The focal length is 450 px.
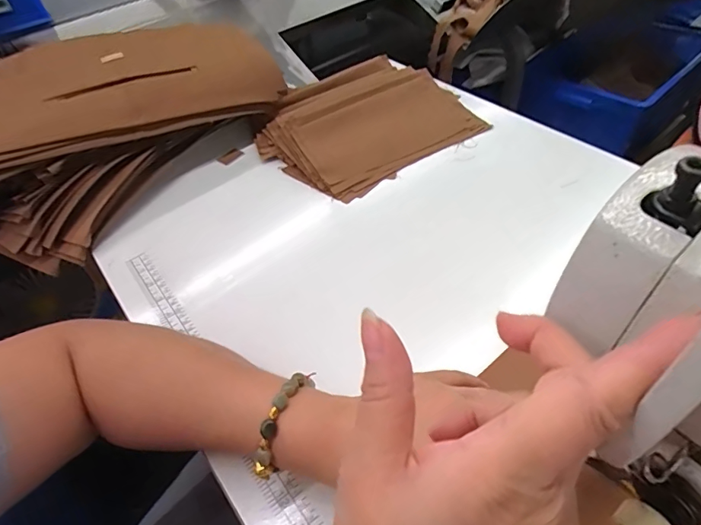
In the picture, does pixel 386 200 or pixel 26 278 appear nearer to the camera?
pixel 386 200

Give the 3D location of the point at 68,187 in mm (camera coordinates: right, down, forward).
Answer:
(-310, -83, 492)

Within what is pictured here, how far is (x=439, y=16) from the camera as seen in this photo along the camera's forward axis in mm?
992

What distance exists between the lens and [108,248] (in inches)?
19.43

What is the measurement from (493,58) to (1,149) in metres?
1.238

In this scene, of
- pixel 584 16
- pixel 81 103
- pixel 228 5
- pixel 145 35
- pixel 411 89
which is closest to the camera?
pixel 81 103

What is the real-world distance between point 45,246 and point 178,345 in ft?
0.857

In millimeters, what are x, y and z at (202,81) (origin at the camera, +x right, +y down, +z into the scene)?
(-189, -230, 569)

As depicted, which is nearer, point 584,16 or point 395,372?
point 395,372

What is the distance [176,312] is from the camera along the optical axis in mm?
427

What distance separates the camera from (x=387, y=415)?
6.33 inches

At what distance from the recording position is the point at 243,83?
59.2 centimetres

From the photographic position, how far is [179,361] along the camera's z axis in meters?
0.312

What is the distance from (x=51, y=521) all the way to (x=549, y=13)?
48.17 inches

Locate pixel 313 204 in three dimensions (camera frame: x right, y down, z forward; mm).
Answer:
(-44, -70, 534)

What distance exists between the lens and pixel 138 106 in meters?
0.527

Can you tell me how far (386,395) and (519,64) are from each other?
1.258m

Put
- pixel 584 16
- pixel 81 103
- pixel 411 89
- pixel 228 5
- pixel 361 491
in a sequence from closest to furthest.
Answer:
pixel 361 491
pixel 81 103
pixel 411 89
pixel 228 5
pixel 584 16

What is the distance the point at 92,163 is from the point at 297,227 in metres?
0.239

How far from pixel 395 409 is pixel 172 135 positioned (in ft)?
1.623

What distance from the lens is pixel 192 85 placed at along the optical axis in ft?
1.855

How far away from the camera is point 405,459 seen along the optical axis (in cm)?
15.8
